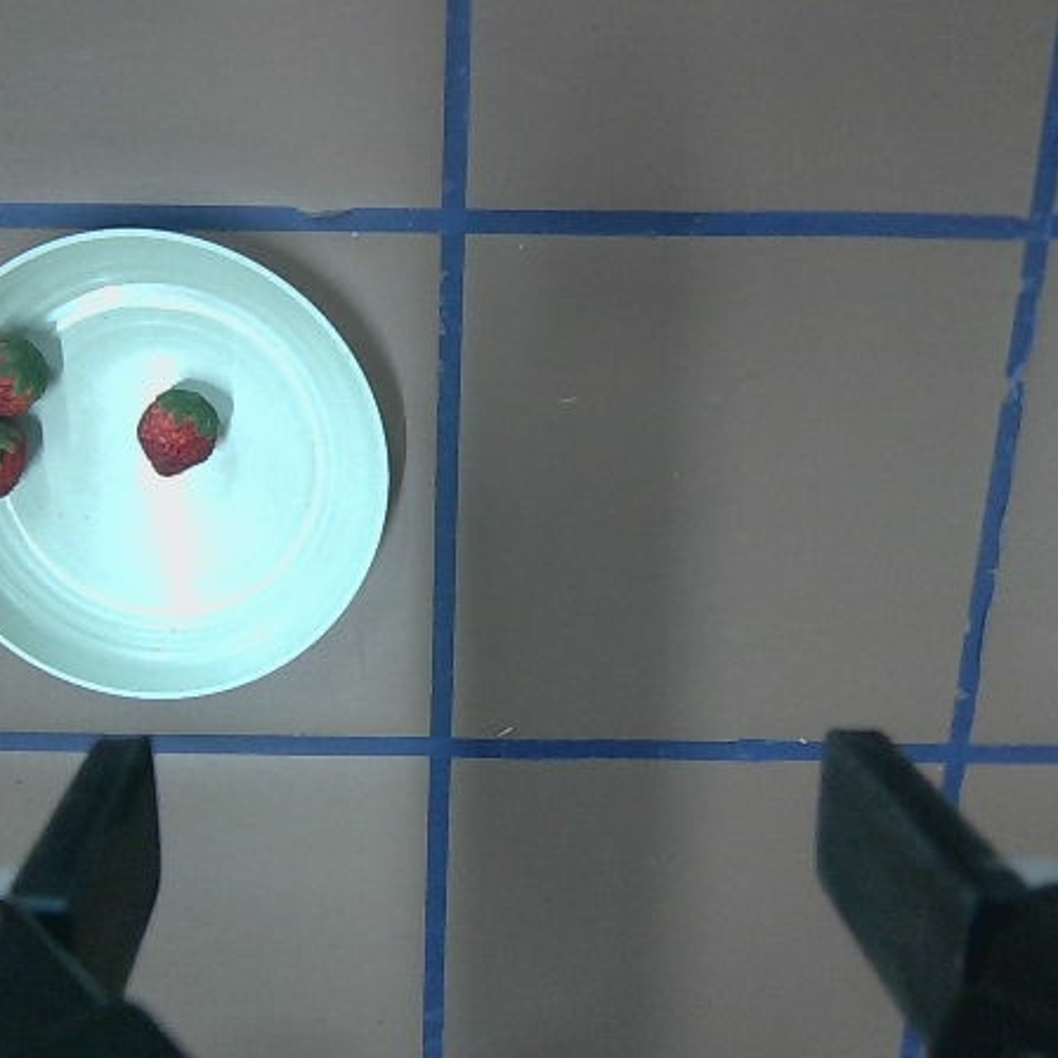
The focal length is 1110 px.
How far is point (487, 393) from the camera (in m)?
0.467
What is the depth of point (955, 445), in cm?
47.1
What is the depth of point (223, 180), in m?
0.446
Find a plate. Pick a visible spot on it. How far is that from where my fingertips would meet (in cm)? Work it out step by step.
Where the fingertips would meet: at (485, 756), depth ~ 15.9 cm
Plate: at (249, 610), depth ~ 48.2 cm
Ahead = object depth - fingertip depth = 48.2 - 15.9 = 32.3 cm
Right of the fingertips ~ -8.0 cm
Down from the fingertips ~ 1.5 cm
Total distance = sqrt(ahead**2 + right**2 + down**2) = sqrt(32.3**2 + (-8.0)**2 + 1.5**2) = 33.3 cm
